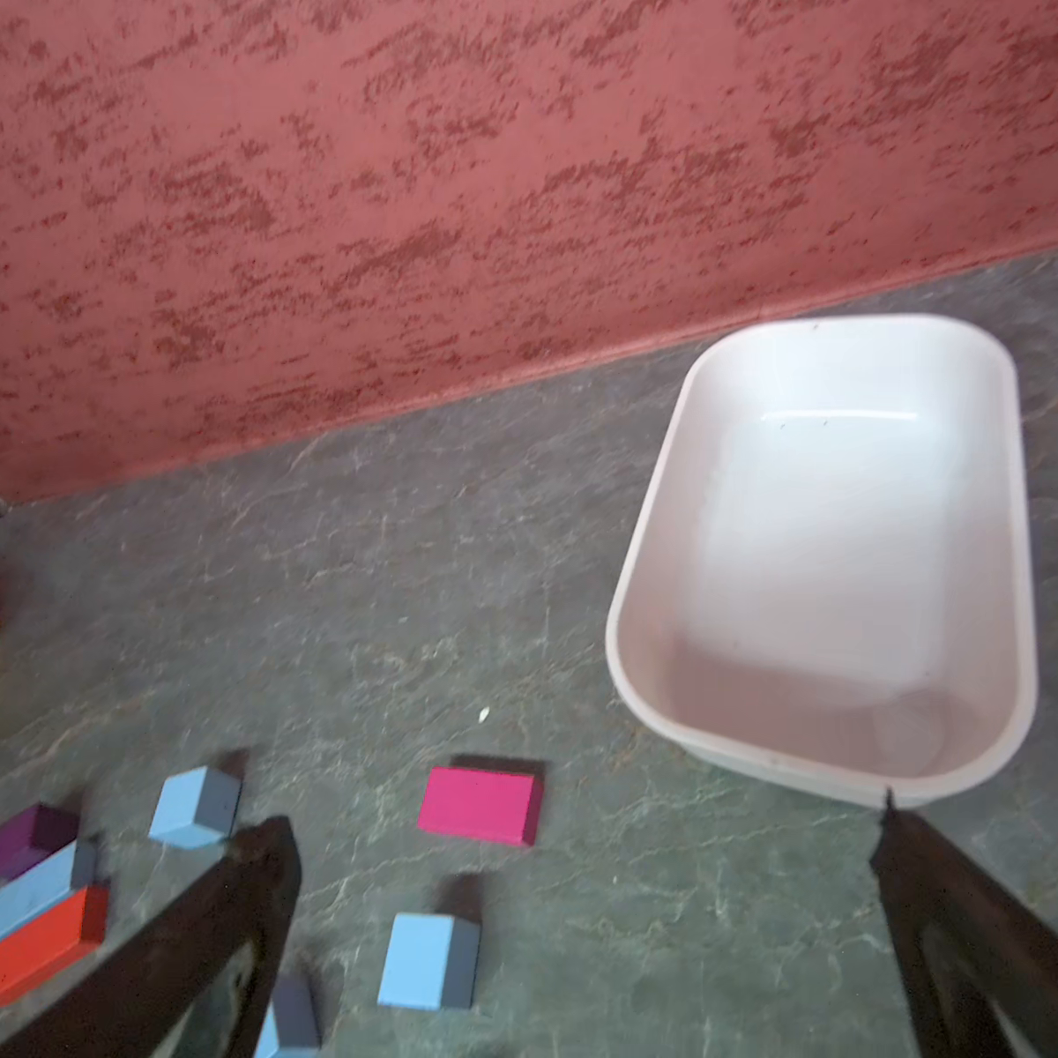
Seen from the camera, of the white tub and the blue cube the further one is the white tub.
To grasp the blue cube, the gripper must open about 4.0 cm.
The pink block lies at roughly 29.9 cm from the camera.
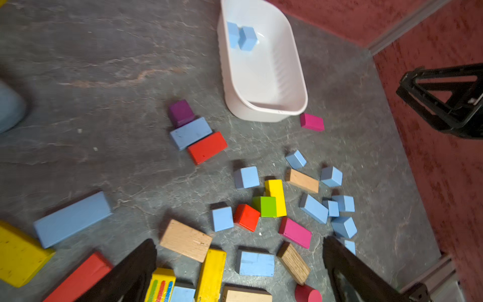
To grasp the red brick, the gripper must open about 3.1 cm.
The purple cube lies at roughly 25.5 cm from the camera.
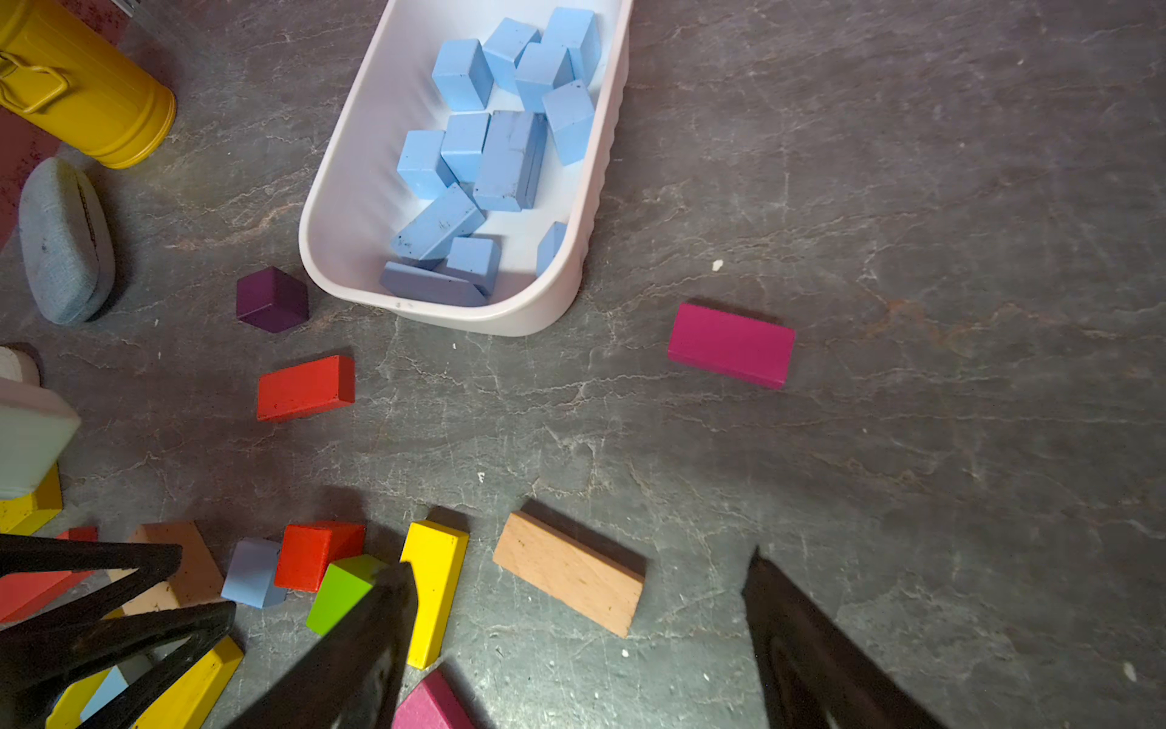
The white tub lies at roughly 19.7 cm from the camera.
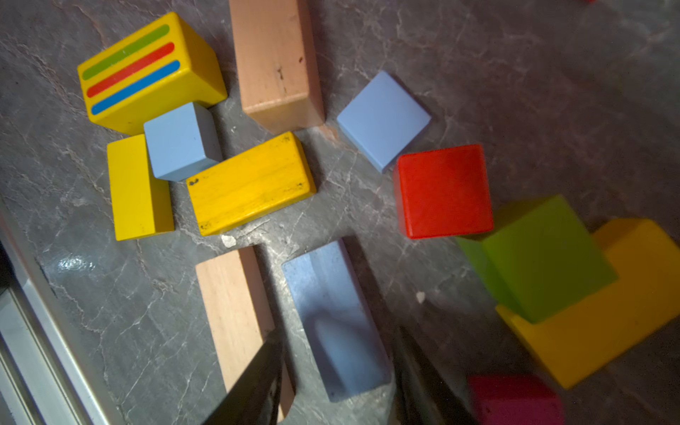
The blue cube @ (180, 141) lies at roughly 12.0 cm from the camera.
